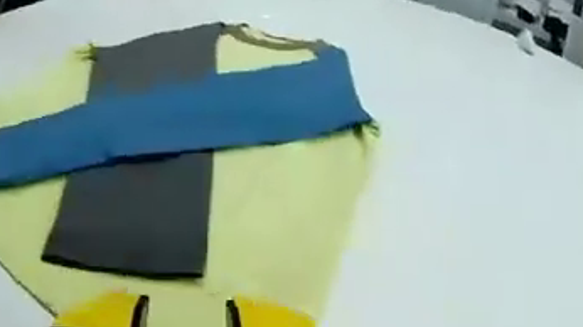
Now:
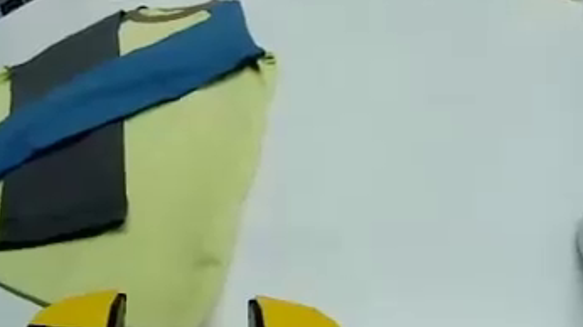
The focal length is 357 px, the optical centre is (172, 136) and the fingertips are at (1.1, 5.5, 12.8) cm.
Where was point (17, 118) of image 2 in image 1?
[94, 109]
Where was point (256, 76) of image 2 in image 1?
[359, 145]
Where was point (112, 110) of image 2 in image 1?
[204, 136]
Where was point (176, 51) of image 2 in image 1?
[278, 88]
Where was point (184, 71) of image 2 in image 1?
[286, 115]
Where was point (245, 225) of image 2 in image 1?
[325, 311]
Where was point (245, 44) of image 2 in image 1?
[351, 105]
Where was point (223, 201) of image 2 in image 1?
[307, 280]
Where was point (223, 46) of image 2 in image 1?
[328, 99]
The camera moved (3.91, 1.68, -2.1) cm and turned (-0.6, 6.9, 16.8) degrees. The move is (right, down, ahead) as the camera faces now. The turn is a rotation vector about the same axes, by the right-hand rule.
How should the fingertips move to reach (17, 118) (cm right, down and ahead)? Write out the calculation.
In image 1: (94, 109)
Lens distortion: too large to triangulate
Depth ≈ 31.8 cm
Right of the camera ≈ -14.8 cm
Down from the camera ≈ -1.7 cm
From the fingertips = (right, down, depth) − fingertips = (-14.8, -1.7, 31.8) − (1.1, 5.5, 12.8) = (-15.9, -7.2, 19.0) cm
Would the fingertips close on that exact spot? no
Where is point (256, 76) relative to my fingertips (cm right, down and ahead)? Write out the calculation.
In image 1: (359, 145)
Lens distortion: too large to triangulate
Depth ≈ 28.4 cm
Right of the camera ≈ 6.9 cm
Down from the camera ≈ -4.9 cm
From the fingertips = (right, down, depth) − fingertips = (6.9, -4.9, 28.4) − (1.1, 5.5, 12.8) = (5.8, -10.4, 15.6) cm
Would the fingertips close on that exact spot? no
